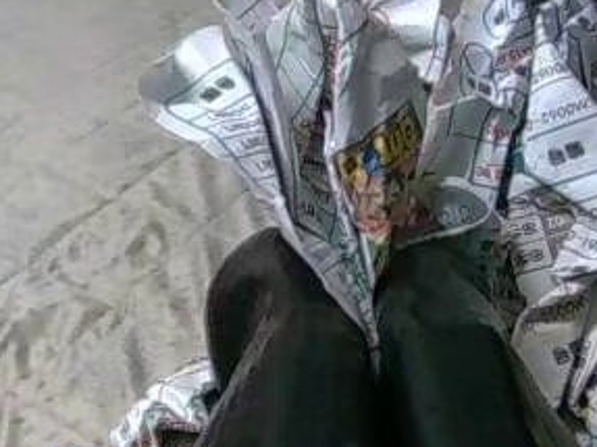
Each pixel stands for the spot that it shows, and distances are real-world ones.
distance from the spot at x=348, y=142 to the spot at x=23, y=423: 485 millimetres.
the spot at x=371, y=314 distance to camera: 81 millimetres.
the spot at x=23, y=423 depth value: 522 millimetres.
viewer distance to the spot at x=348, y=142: 89 millimetres.
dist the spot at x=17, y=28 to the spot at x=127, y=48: 168 millimetres.
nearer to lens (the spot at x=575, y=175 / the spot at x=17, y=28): The spot at x=575, y=175.
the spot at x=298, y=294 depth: 78 millimetres.
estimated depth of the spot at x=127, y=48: 912 millimetres.
